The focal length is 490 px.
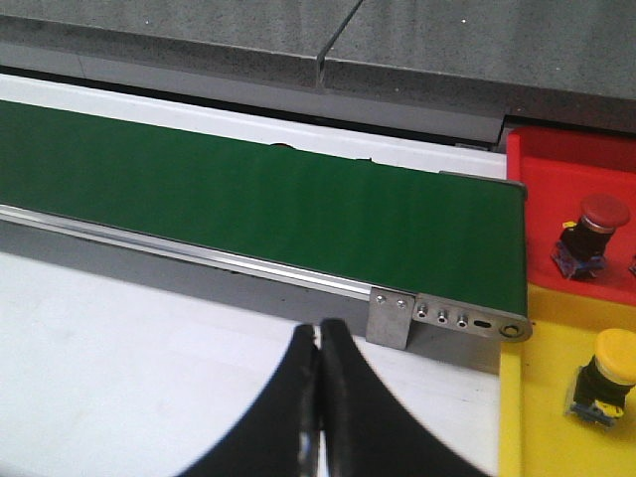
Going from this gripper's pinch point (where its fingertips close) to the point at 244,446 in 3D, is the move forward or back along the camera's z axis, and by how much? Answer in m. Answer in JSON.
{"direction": "back", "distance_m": 0.049}

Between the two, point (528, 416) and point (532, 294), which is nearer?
point (528, 416)

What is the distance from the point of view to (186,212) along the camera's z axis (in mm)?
422

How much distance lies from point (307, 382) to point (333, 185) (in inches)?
14.44

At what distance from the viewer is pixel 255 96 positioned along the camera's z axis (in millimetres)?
655

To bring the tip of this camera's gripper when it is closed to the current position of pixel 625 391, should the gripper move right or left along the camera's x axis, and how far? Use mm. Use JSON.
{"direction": "right", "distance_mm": 198}

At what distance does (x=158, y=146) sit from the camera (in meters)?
0.493

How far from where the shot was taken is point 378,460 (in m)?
0.062

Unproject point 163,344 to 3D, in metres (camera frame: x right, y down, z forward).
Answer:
(-0.126, 0.097, 0.408)

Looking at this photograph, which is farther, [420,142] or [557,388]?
[420,142]

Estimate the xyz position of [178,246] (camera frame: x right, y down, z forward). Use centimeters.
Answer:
(-11.0, 1.6, 39.7)

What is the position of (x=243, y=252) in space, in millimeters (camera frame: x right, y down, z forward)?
(-56, 20, 387)

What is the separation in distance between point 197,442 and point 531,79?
48.7 centimetres

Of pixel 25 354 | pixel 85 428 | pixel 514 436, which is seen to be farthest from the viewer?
pixel 25 354

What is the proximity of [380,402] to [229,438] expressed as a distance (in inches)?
0.94

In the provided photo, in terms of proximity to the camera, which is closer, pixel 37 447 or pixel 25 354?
pixel 37 447

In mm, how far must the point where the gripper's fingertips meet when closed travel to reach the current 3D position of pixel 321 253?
270

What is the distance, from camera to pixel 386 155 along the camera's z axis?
1.963 ft

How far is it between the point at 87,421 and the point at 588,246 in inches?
16.75

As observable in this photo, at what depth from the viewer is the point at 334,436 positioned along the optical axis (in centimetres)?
7.8

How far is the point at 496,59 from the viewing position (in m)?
0.575

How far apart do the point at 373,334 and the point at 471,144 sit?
324 millimetres

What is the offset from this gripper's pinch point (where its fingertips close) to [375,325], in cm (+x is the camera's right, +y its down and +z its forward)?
(4.5, 4.6, 27.2)

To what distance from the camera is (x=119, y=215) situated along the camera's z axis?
420 mm

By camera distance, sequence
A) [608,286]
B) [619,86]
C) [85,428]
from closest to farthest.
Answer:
[85,428] < [608,286] < [619,86]

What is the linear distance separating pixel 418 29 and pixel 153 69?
360 mm

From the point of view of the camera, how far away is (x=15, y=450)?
346mm
